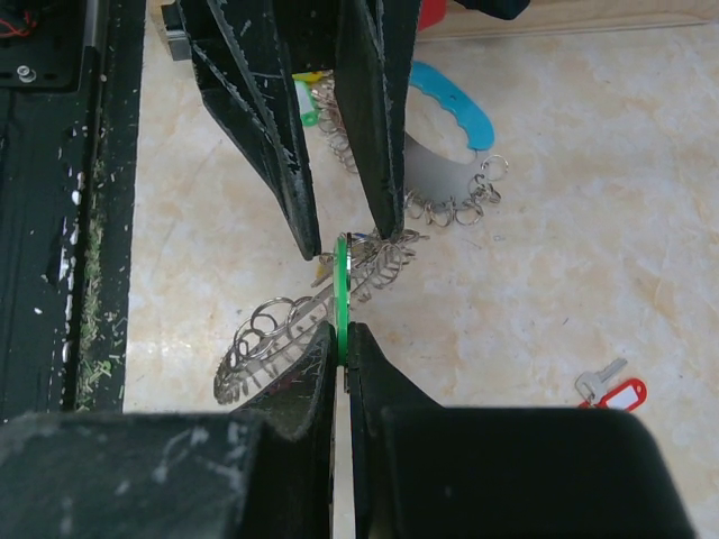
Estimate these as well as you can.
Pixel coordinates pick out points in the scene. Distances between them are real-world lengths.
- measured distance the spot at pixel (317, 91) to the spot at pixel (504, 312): 26 cm
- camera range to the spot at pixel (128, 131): 39 cm
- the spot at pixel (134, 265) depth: 35 cm
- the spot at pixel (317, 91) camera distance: 40 cm
